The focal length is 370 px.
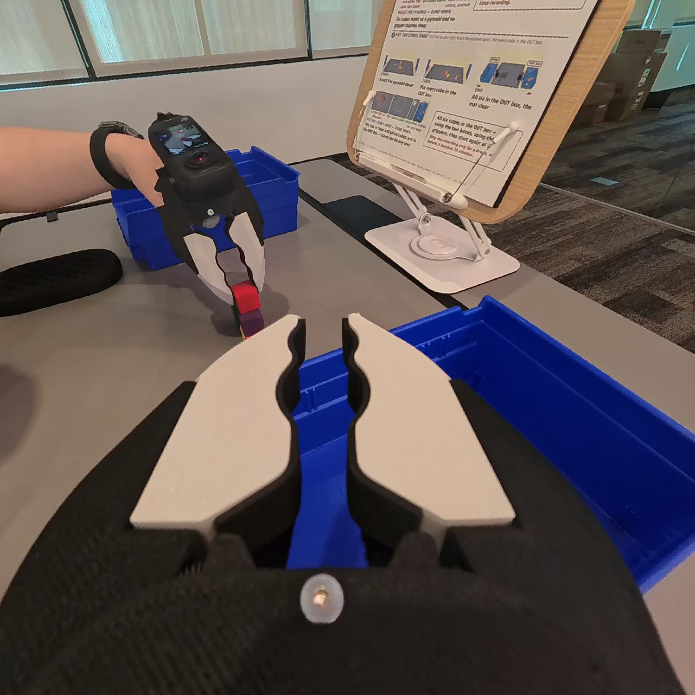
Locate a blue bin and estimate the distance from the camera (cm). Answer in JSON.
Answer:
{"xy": [581, 423], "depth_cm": 30.5}

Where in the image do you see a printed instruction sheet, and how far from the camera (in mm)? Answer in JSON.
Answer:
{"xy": [499, 13], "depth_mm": 388}

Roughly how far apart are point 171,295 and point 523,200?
18.53 inches

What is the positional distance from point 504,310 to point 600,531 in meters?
0.30

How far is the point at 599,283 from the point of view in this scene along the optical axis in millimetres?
1852

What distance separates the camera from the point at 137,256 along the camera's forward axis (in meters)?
0.56

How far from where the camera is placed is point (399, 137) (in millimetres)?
504

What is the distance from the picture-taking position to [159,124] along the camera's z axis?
31.6 cm

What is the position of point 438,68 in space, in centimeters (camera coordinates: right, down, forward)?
(10.9, -33.9, 45.1)

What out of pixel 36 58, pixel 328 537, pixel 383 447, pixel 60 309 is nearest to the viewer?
pixel 383 447

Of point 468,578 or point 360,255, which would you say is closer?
point 468,578

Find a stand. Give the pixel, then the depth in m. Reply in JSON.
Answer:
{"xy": [441, 249], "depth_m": 0.605}

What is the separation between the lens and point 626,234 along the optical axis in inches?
87.47

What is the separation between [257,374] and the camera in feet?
0.32

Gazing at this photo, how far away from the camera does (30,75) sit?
82.64 inches

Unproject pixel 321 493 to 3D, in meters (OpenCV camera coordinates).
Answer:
(-0.024, 0.123, 0.319)

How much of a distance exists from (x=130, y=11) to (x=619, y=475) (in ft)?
10.73

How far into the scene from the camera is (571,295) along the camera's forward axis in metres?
0.53

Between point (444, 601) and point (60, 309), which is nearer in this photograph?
point (444, 601)

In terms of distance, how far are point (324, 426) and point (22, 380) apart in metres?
0.37
